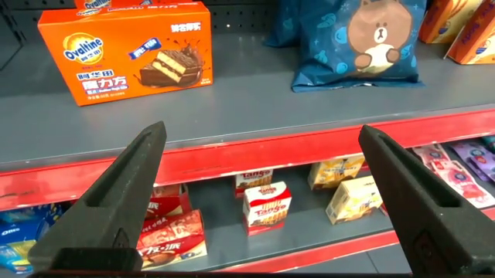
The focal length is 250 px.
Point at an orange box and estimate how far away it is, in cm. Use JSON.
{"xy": [127, 50], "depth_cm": 30.1}
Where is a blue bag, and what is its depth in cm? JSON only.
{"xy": [360, 38], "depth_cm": 33.1}
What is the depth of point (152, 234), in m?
0.52
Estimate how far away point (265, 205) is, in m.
0.56
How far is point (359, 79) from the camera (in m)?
0.37
